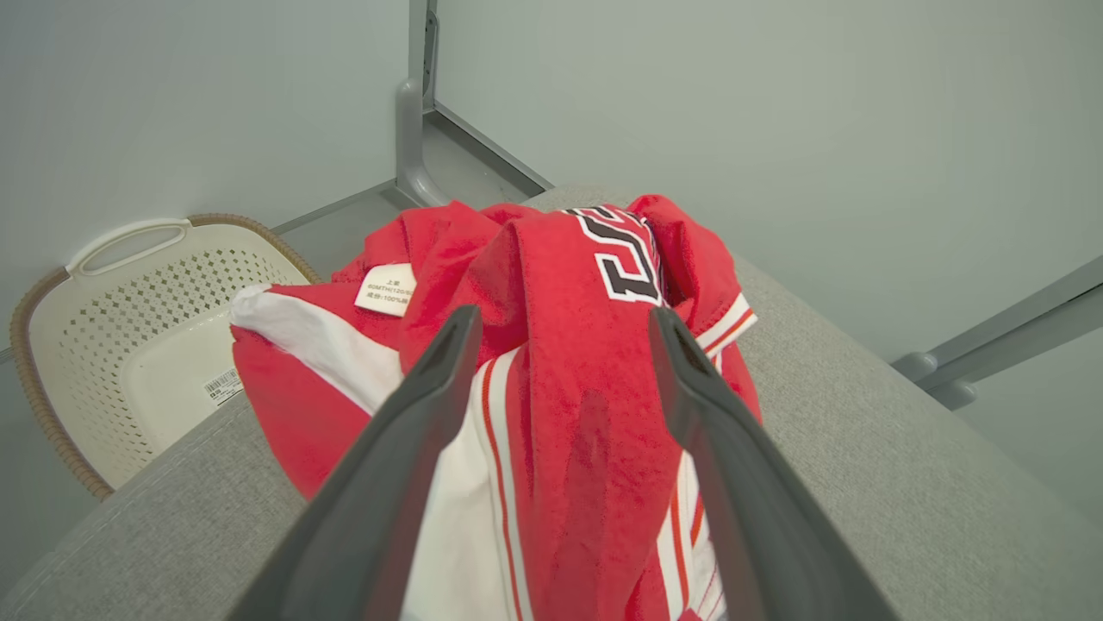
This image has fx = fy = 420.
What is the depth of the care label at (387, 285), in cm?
20.6
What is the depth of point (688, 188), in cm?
65.3
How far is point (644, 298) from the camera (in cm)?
13.9
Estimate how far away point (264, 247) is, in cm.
51.0
